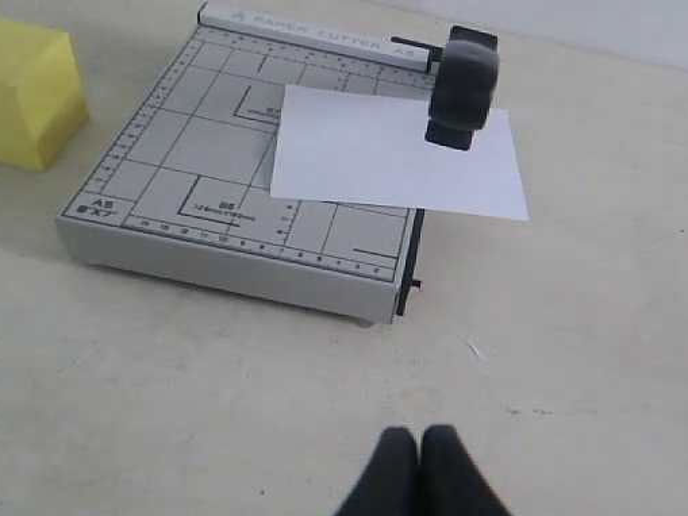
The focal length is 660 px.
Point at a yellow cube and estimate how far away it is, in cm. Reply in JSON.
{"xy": [38, 97], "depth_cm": 39.4}
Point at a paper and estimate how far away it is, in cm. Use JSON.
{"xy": [350, 147], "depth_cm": 40.9}
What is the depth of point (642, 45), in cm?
60.5
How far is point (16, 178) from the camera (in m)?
0.40
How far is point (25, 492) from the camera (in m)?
0.28
